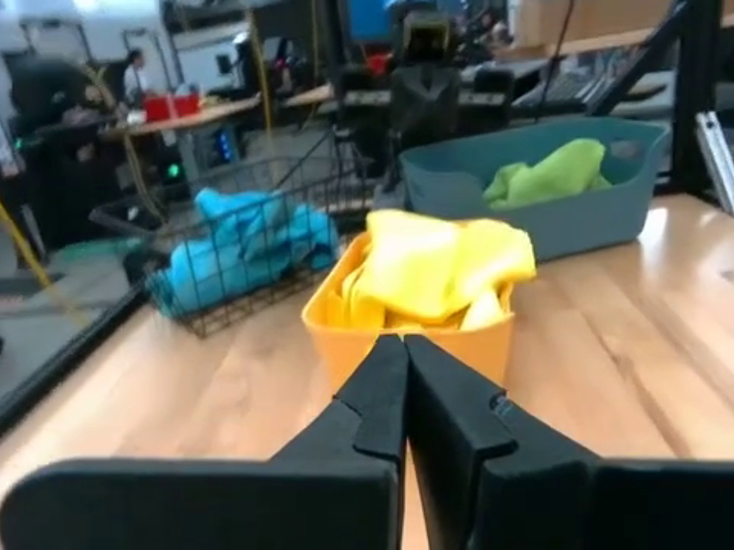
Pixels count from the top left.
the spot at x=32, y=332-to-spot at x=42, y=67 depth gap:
1.1 m.
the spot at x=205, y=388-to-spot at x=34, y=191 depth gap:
3.7 m.
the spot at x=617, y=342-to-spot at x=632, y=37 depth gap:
1.6 m.
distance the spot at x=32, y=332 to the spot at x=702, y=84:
3.2 m.
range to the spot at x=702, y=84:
0.6 m.
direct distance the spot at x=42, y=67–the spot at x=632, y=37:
4.2 m.
